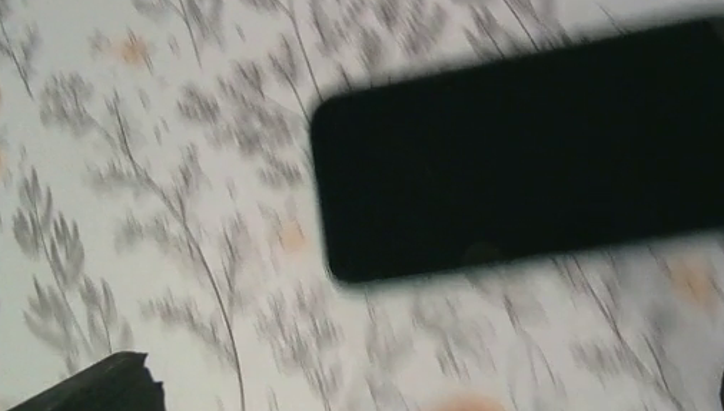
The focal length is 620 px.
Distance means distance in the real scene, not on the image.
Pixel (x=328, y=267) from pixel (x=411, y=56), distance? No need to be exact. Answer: 8 cm
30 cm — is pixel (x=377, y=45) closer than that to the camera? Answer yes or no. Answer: yes
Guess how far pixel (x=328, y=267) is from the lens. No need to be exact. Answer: 21 cm
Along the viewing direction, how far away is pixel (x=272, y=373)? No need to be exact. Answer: 22 cm
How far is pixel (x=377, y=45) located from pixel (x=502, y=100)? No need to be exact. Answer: 5 cm
